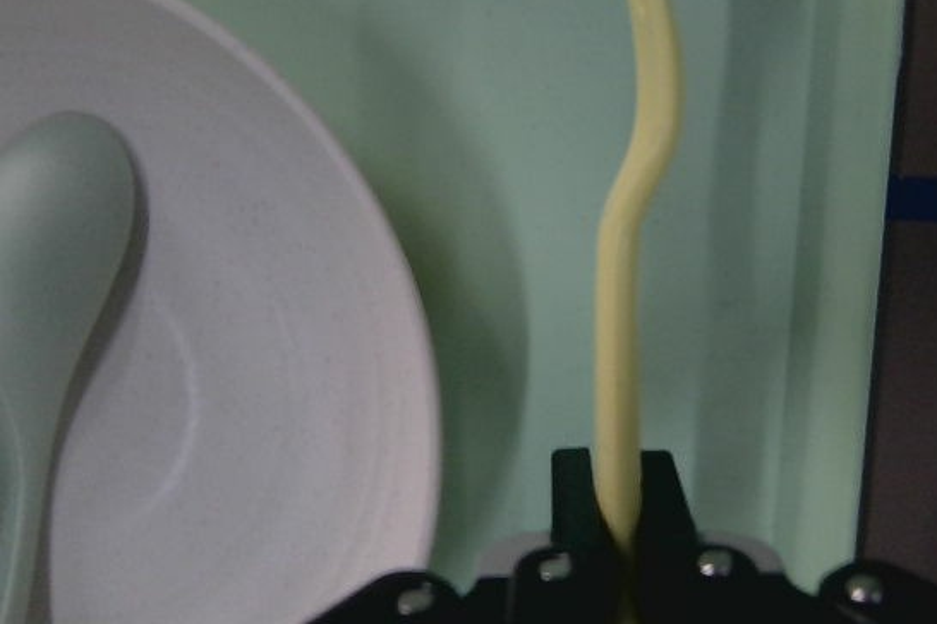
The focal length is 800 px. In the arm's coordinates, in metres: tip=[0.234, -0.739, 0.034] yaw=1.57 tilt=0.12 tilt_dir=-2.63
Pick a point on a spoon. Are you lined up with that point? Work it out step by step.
Spoon: pixel (66, 170)
Spot straight below the gripper: (612, 501)
Offset right in the picture ≈ -0.119 m
Offset up in the picture ≈ 0.071 m
Picture right, in the arm's axes = (cos(yaw), sin(yaw)) = (cos(1.57), sin(1.57)) = (0.001, 1.000)
Picture up, in the arm's axes = (-sin(yaw), cos(yaw)) = (-1.000, 0.001)
Move = offset right × picture right + offset up × picture up = -0.119 × (0.001, 1.000) + 0.071 × (-1.000, 0.001) = (-0.071, -0.119) m
Goal = tip + move = (0.234, -0.739) + (-0.071, -0.119) = (0.163, -0.858) m
Distance to move = √((-0.071)² + (-0.119)²) = 0.139 m
Lined up (within 0.02 m)? 0.139 ≥ 0.02, so no
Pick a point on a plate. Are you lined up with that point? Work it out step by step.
Plate: pixel (249, 465)
Spot straight below the gripper: (612, 501)
Offset right in the picture ≈ -0.085 m
Offset up in the picture ≈ 0.001 m
Picture right, in the arm's axes = (cos(yaw), sin(yaw)) = (cos(1.57), sin(1.57)) = (0.001, 1.000)
Picture up, in the arm's axes = (-sin(yaw), cos(yaw)) = (-1.000, 0.001)
Move = offset right × picture right + offset up × picture up = -0.085 × (0.001, 1.000) + 0.001 × (-1.000, 0.001) = (-0.001, -0.085) m
Goal = tip + move = (0.234, -0.739) + (-0.001, -0.085) = (0.233, -0.824) m
Distance to move = √((-0.001)² + (-0.085)²) = 0.085 m
Lined up (within 0.02 m)? 0.085 ≥ 0.02, so no
